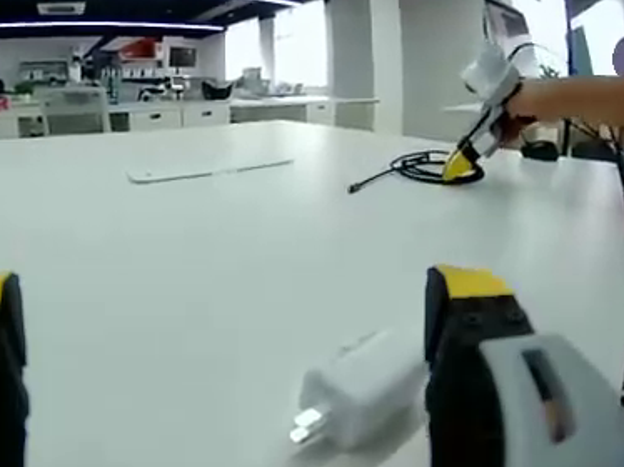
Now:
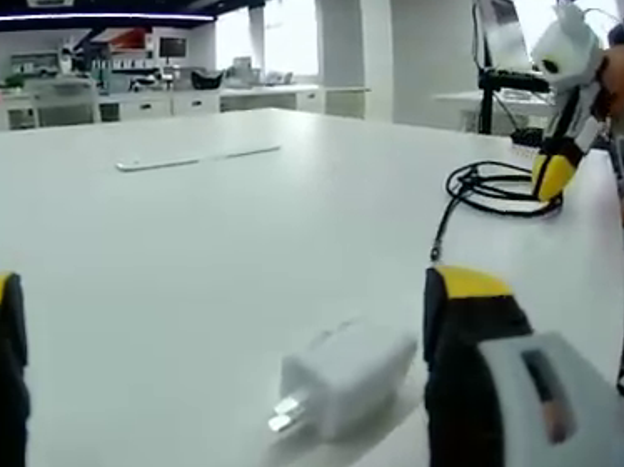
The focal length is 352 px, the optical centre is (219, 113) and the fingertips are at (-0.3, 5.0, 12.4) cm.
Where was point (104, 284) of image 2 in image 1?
[116, 296]
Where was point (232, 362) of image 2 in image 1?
[251, 375]
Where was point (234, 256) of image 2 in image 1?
[249, 270]
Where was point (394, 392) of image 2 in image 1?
[411, 404]
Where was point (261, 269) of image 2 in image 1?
[276, 283]
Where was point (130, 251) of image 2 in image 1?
[143, 263]
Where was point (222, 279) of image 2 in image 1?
[238, 293]
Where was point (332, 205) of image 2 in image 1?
[345, 220]
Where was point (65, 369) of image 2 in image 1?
[77, 379]
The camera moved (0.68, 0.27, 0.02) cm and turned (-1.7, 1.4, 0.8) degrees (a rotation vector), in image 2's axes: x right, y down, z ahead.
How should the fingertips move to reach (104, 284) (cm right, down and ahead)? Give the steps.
Match in image 1: (116, 296)
Lens distortion: too large to triangulate
Depth by eye ≈ 21.7 cm
Right of the camera ≈ -8.1 cm
Down from the camera ≈ 12.0 cm
Offset = (right, down, depth) - fingertips = (-8.1, 12.0, 21.7) - (-0.3, 5.0, 12.4) = (-7.8, 7.0, 9.3) cm
If I closed now, would that point be between the fingertips? no
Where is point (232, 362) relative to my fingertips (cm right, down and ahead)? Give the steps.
Match in image 1: (251, 375)
Lens distortion: too large to triangulate
Depth by eye ≈ 14.5 cm
Right of the camera ≈ 0.7 cm
Down from the camera ≈ 12.6 cm
Offset = (right, down, depth) - fingertips = (0.7, 12.6, 14.5) - (-0.3, 5.0, 12.4) = (1.0, 7.6, 2.1) cm
If I closed now, would that point be between the fingertips? no
